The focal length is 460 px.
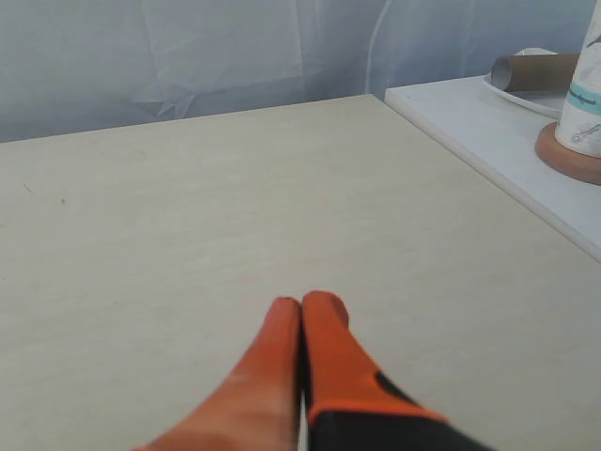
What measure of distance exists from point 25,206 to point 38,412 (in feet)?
0.862

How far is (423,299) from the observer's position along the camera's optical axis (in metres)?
0.364

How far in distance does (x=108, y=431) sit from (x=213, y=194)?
0.867 ft

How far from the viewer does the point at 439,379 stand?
12.01 inches

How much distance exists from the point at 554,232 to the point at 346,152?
24.1 centimetres

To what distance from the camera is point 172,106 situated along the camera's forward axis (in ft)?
2.293

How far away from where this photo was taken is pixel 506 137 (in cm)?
54.8

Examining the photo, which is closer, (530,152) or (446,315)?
(446,315)

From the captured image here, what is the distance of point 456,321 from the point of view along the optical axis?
0.344m

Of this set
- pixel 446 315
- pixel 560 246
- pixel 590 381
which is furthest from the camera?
pixel 560 246

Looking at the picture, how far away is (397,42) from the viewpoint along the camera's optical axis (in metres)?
0.734

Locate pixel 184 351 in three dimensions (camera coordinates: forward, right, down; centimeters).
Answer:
(32.9, -8.1, 10.3)

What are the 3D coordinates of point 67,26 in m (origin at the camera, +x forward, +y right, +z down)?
(0.601, -0.298, -0.231)

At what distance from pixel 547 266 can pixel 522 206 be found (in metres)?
0.088

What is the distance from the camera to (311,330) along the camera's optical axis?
97 mm

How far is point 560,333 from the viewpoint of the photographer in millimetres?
334

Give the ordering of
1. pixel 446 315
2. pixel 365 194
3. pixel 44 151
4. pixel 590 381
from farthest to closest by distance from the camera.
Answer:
pixel 44 151 > pixel 365 194 > pixel 446 315 > pixel 590 381

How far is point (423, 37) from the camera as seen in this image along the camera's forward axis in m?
0.739

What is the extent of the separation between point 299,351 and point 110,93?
25.91 inches

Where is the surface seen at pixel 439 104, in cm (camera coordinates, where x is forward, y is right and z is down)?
(63.3, 19.0, -13.8)

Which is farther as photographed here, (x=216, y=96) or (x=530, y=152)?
(x=216, y=96)

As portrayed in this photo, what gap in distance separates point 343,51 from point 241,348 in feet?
1.737

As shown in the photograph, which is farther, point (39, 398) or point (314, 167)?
point (314, 167)
